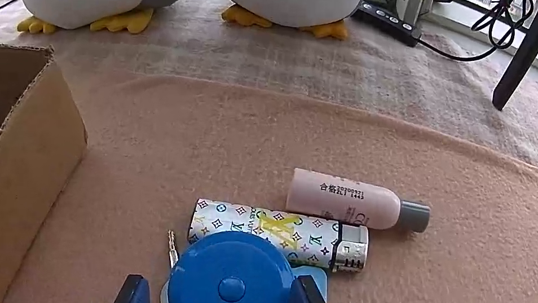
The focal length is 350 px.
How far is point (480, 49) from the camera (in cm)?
25.7
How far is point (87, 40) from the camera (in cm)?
26.7
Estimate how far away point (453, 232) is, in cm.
15.6
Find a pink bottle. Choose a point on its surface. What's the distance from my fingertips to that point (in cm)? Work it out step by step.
Where the fingertips would meet: at (221, 289), depth ~ 12.9 cm
Pink bottle: at (318, 194), depth ~ 15.2 cm
Ahead = object depth - fingertip depth = 15.2 - 12.9 = 2.3 cm
Right of the fingertips ~ 4.4 cm
Down from the fingertips ~ -3.6 cm
Distance = sqrt(ahead**2 + right**2 + down**2) = sqrt(2.3**2 + 4.4**2 + (-3.6)**2) = 6.1 cm
